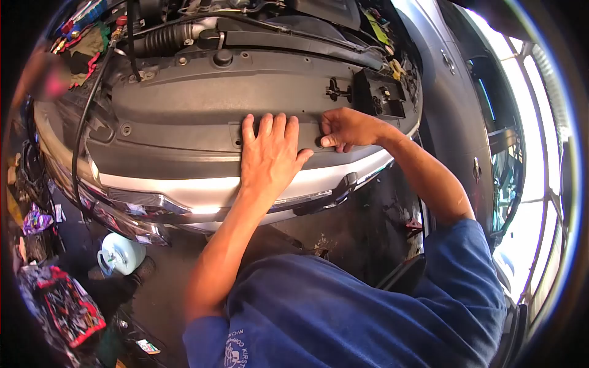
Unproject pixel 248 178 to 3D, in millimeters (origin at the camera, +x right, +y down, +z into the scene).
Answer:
(-62, -8, 287)

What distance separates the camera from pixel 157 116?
216mm

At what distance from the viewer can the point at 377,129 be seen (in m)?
0.28

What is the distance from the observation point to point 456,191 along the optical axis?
0.22 m

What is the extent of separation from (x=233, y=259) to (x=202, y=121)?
217 mm

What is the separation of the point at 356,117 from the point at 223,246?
302 mm

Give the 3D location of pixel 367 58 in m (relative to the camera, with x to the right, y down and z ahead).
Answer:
(0.250, -0.399, 0.463)

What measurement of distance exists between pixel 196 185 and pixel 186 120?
4.04 inches

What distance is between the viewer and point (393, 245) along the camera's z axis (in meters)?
1.90

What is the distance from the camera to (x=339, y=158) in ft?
1.46

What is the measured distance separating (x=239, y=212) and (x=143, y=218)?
0.77m

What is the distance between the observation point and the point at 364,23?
1.486 ft

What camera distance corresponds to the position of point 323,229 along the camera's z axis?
1520 mm

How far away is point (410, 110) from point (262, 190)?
65.9 centimetres

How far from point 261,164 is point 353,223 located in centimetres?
156.5

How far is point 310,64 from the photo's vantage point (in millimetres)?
361

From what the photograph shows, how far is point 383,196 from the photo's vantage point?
184.8 cm

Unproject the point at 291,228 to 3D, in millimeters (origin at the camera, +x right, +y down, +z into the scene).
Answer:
(23, 344, 1416)
